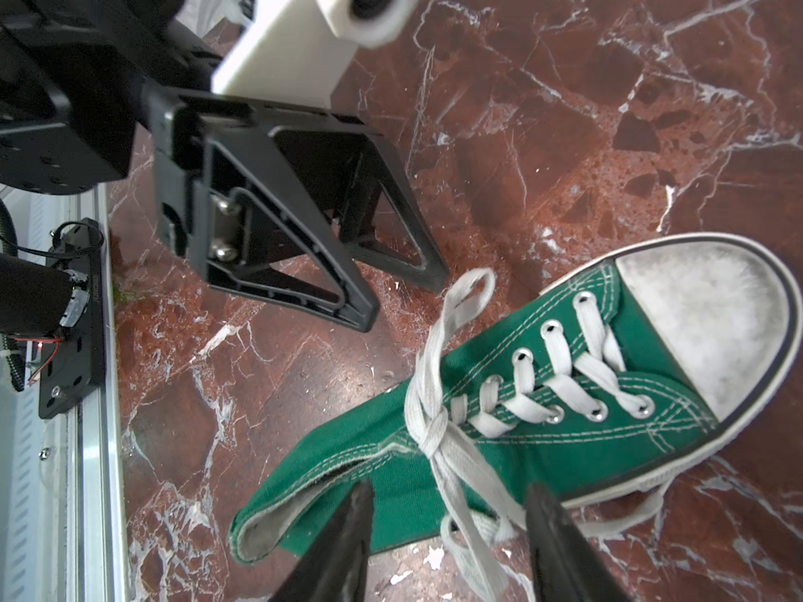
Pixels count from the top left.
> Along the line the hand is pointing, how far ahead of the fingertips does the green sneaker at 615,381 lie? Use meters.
about 0.045 meters
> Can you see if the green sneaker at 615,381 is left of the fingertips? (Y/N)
N
